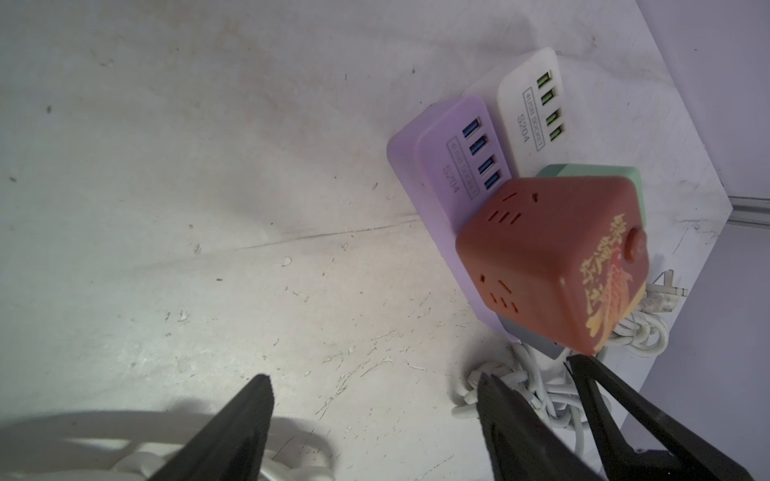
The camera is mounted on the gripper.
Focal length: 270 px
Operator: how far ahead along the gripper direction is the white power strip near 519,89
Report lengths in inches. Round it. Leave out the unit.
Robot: 4
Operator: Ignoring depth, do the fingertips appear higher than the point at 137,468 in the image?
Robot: yes
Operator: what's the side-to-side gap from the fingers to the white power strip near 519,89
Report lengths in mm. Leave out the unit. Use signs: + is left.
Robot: -81
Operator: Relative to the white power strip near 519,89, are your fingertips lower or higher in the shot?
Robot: lower
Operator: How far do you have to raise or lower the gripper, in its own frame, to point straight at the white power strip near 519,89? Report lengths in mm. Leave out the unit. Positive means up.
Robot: 89
